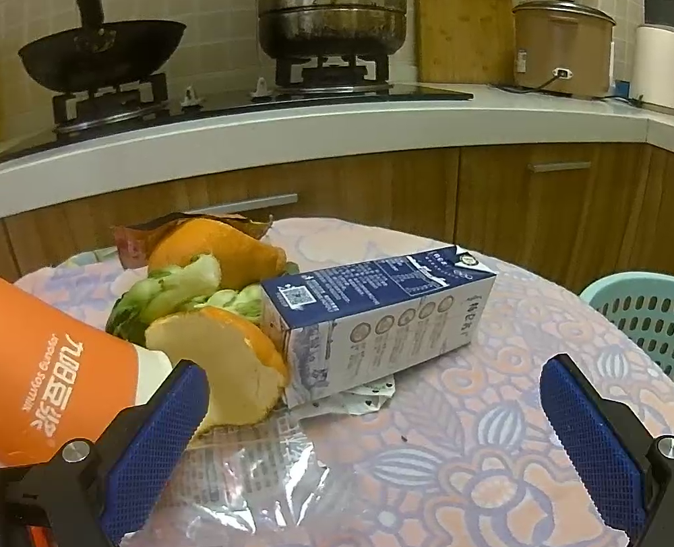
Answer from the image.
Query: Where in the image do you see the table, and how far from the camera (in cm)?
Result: (443, 543), 14.5cm
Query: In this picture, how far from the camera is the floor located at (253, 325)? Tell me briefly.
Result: I can't spot any floor.
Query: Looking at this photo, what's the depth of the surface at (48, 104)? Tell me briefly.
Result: Roughly 74.9cm.
